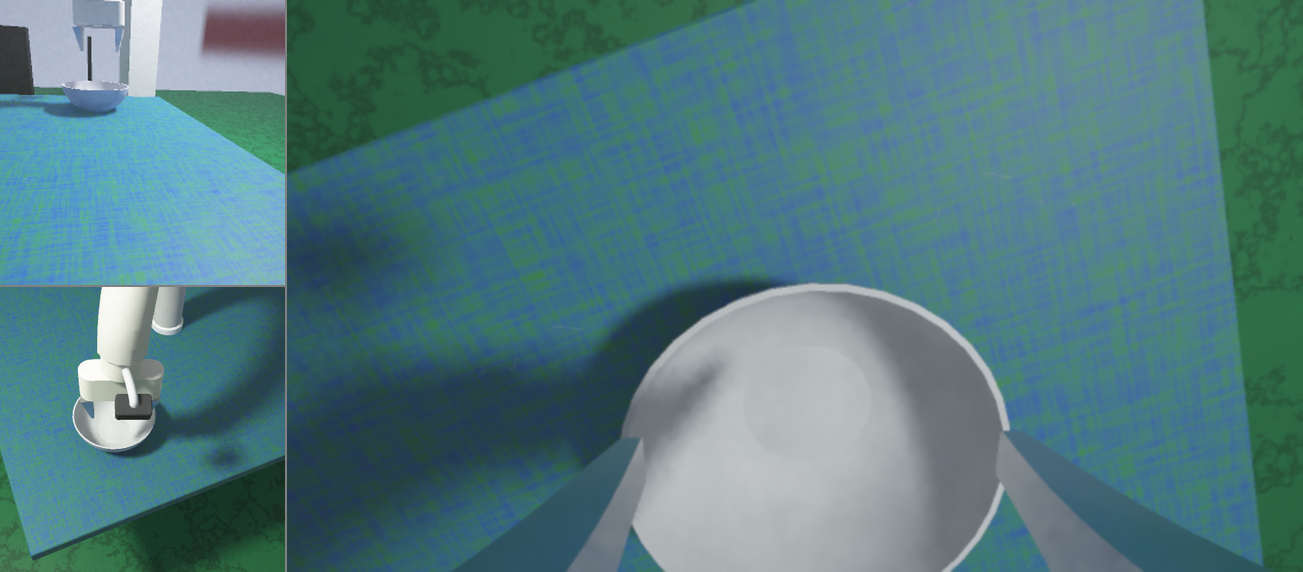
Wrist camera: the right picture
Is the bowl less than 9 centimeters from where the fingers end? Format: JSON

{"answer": false}

